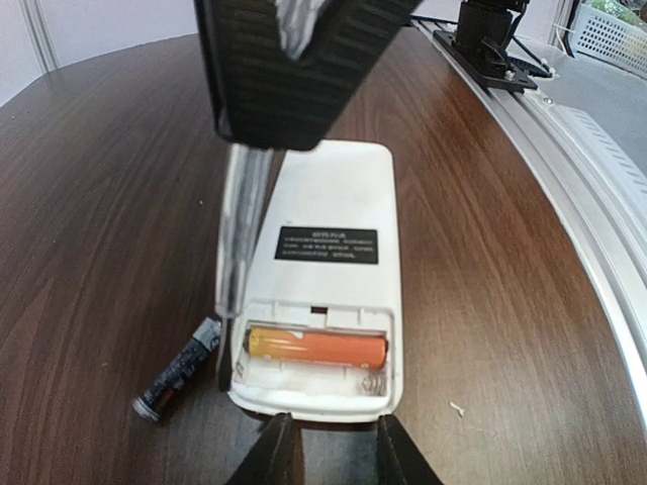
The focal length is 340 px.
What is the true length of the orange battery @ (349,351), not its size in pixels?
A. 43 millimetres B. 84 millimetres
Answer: A
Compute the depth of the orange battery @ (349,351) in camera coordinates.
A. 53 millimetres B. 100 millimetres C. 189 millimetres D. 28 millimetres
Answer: B
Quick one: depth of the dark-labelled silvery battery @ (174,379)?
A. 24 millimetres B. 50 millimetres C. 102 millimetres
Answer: C
